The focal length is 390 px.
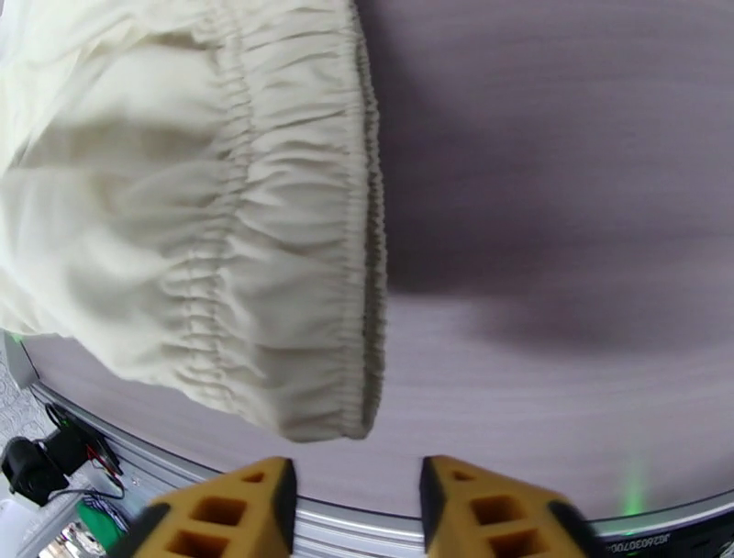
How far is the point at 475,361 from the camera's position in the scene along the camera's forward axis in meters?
0.12

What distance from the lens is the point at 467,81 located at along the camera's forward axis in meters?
0.09

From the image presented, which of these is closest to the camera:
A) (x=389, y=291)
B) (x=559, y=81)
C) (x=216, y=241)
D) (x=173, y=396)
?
(x=559, y=81)

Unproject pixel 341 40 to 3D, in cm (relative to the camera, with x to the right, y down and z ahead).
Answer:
(-0.7, -6.4, 8.7)

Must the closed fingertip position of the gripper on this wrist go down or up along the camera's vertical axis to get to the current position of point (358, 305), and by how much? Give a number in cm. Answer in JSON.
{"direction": "up", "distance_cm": 4.4}

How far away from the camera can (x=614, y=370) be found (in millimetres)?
105

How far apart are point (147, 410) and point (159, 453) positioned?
0.213 ft

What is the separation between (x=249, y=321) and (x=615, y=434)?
134mm

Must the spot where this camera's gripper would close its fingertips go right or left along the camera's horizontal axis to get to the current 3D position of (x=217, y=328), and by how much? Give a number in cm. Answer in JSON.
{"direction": "left", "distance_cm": 4.3}

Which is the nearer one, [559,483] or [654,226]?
[654,226]

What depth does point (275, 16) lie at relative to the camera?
0.09 metres

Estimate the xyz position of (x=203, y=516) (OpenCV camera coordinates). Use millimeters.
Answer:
(-34, 48, 63)

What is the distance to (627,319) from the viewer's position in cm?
9.8

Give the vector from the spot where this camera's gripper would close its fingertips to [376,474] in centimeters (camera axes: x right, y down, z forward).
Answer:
(0.3, 4.2, 7.7)

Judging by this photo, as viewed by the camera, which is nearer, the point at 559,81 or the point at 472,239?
the point at 559,81

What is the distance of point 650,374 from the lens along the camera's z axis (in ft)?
0.33

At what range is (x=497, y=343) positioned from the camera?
118mm

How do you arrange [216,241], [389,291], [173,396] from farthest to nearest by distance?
1. [173,396]
2. [389,291]
3. [216,241]

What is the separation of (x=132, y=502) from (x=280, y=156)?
1.979 feet

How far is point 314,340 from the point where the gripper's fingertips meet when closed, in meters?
0.04

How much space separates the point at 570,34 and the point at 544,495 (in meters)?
0.11

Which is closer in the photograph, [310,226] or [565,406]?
[310,226]

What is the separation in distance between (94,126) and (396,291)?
0.14 m

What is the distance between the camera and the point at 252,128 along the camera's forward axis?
10.0cm

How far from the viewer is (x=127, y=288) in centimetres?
11.1

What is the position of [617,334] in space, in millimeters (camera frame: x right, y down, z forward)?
(79, 16, 101)
